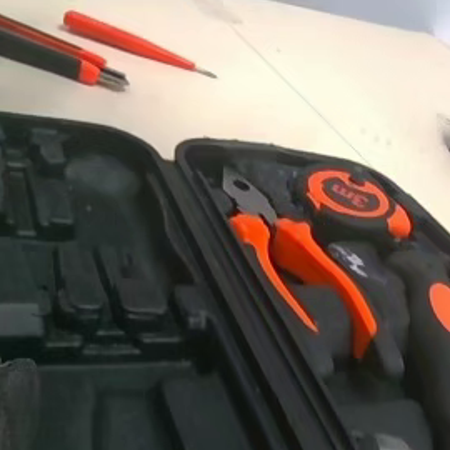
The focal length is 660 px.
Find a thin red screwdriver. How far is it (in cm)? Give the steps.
Position in the image: (132, 42)
Edge pixels: (63, 17), (214, 76)
Size in pixels = sqrt((214 - 63)^2 + (76 - 17)^2) = 162 px
Real size ≈ 12.3 cm
Depth = focal length * real size / size in pixels = 660 * 12.3 / 162 = 50.1 cm
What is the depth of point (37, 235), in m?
0.280
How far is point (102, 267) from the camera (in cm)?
26.0
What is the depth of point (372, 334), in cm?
26.9
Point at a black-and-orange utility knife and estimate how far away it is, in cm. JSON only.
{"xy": [9, 35], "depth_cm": 42.8}
